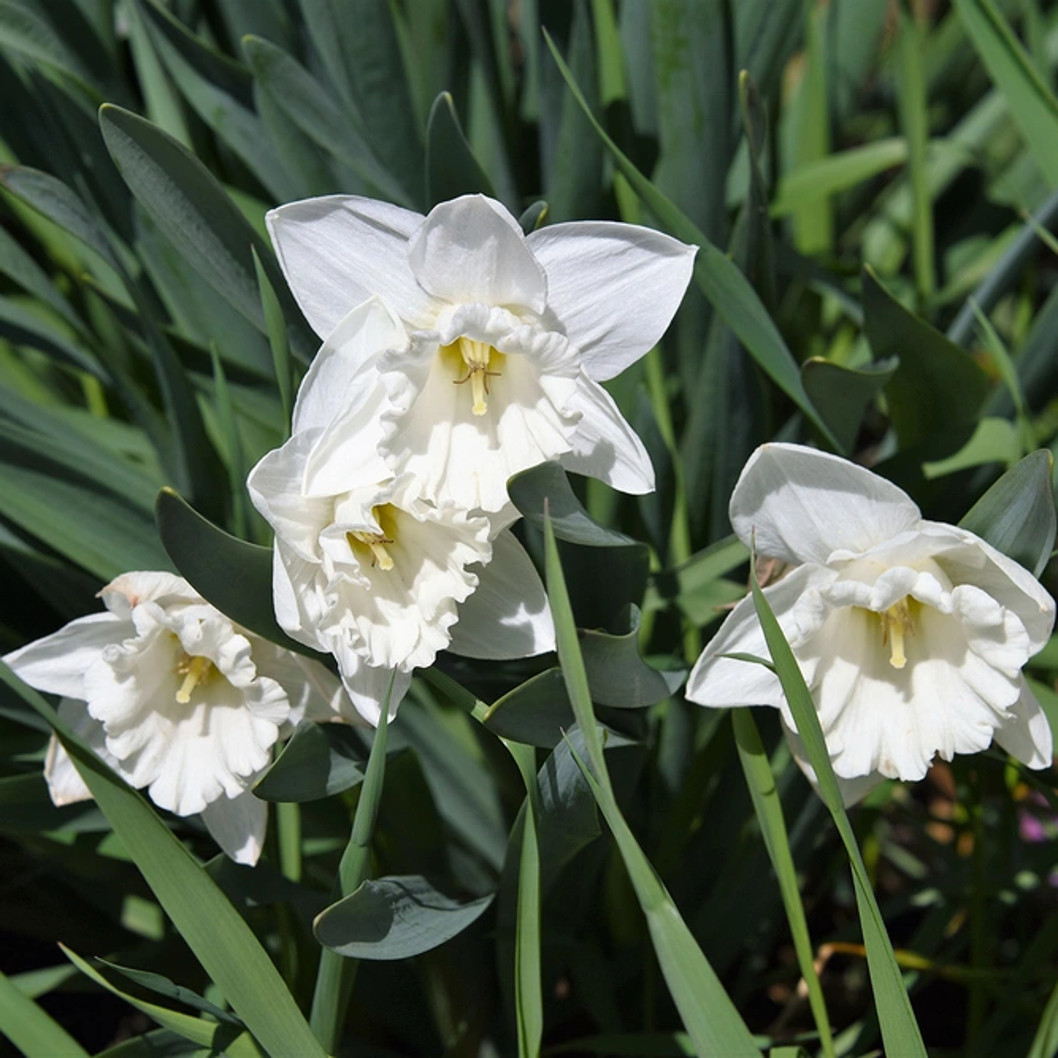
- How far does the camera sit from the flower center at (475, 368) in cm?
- 39.0 cm
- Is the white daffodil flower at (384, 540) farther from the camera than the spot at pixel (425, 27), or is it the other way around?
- The spot at pixel (425, 27)
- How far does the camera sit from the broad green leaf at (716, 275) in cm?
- 40.8 cm
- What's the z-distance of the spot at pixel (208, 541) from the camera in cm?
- 35.3 cm
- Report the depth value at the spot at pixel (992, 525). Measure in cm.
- 38.0 cm
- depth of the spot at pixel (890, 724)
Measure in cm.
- 39.0 cm
